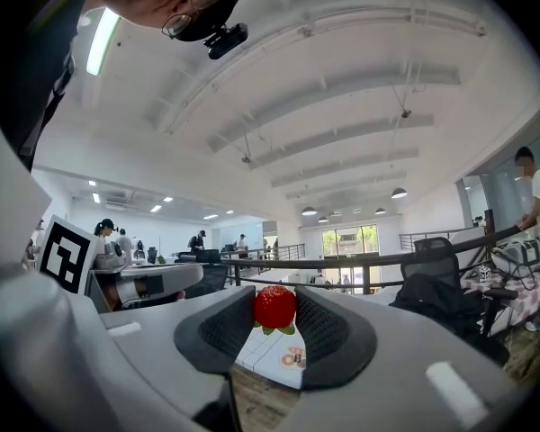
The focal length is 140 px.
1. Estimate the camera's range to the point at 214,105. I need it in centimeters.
Depth: 205.2 centimeters.
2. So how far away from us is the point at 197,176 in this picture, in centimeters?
Depth: 290.9 centimeters.
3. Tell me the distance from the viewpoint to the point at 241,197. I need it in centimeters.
It's about 411.8 centimeters away.
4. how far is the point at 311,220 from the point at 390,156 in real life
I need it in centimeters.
Roughly 453.5 centimeters.
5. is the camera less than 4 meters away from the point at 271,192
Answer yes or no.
no
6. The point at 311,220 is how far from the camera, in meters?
Around 6.884 meters.
